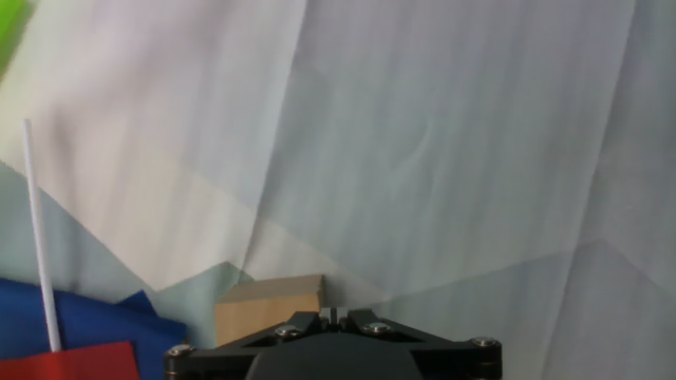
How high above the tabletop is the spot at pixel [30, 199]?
It's 1.7cm up.
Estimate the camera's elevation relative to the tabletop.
It's 32.2cm up.
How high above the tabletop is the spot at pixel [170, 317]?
Its height is 0.0cm.
